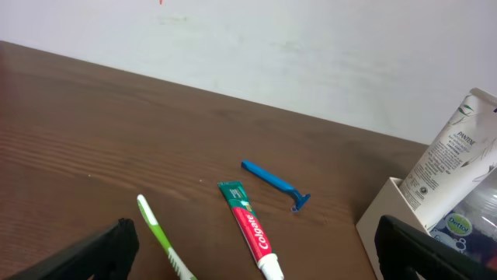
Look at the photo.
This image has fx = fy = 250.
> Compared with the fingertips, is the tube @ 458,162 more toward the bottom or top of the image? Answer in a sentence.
The tube @ 458,162 is nearer the top of the image than the fingertips.
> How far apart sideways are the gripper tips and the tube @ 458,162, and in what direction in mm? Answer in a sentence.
Laterally, the tube @ 458,162 lies away from the gripper tips by 198 mm right.
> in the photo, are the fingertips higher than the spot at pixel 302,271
Yes.
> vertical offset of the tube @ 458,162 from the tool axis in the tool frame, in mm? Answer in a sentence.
The up/down offset of the tube @ 458,162 from the tool axis, in the gripper's frame, is 50 mm down.
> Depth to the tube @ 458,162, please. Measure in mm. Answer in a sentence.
Measured from the camera, the tube @ 458,162 is 236 mm away.
